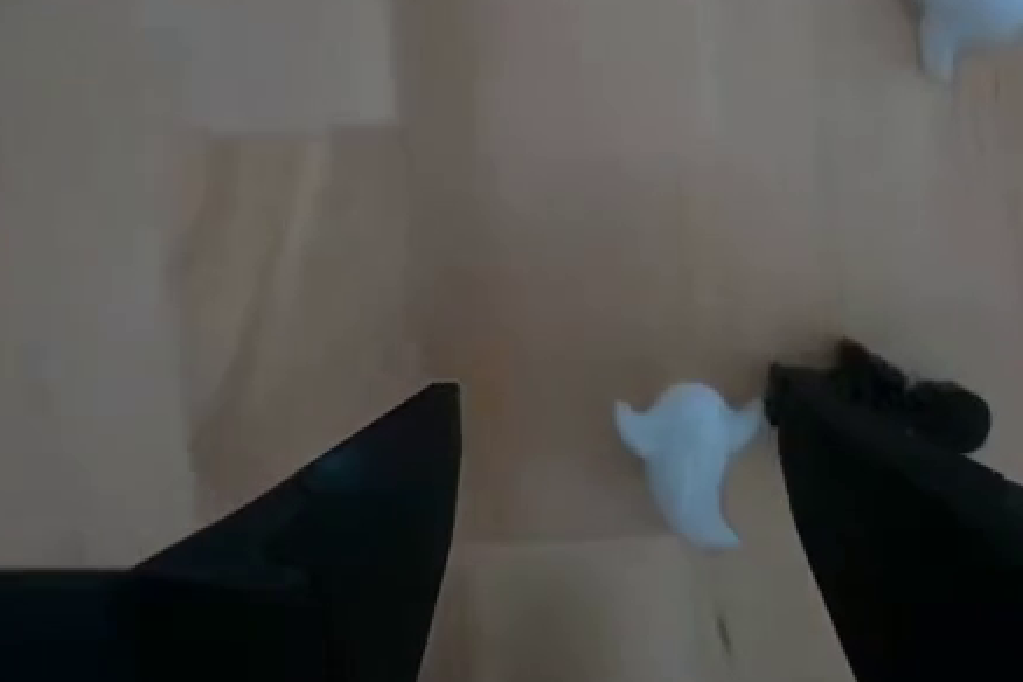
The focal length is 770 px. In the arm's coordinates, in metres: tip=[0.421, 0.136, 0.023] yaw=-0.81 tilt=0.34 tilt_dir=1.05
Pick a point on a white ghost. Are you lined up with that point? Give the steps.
White ghost: at (690, 430)
Going straight down, the gripper lands at: (624, 378)
Offset right in the picture ≈ 0.012 m
Offset up in the picture ≈ -0.010 m
Picture right, in the arm's axes = (cos(yaw), sin(yaw)) = (cos(-0.81), sin(-0.81)) = (0.689, -0.724)
Picture up, in the arm's axes = (-sin(yaw), cos(yaw)) = (0.724, 0.689)
Move = offset right × picture right + offset up × picture up = 0.012 × (0.689, -0.724) + (-0.010) × (0.724, 0.689) = (0.001, -0.016) m
Target = tip + move = (0.421, 0.136) + (0.001, -0.016) = (0.422, 0.120) m
Distance to move = √(0.001² + (-0.016)²) = 0.016 m
Lined up (within 0.02 m)? 0.016 < 0.02, so yes
